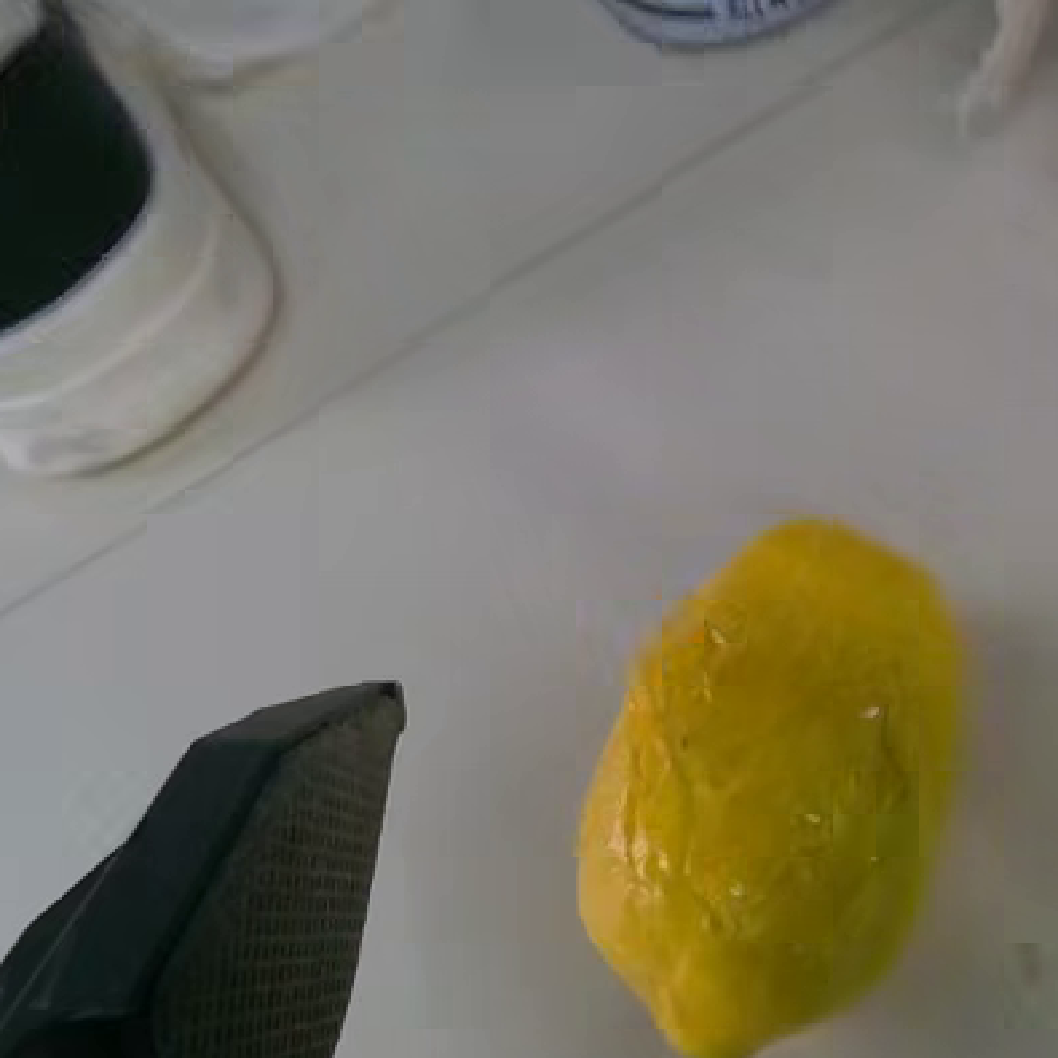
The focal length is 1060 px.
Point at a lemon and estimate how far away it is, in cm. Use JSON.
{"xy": [775, 786], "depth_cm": 12.8}
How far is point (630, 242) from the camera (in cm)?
25.2
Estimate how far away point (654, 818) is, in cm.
13.1
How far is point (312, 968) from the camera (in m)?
0.08
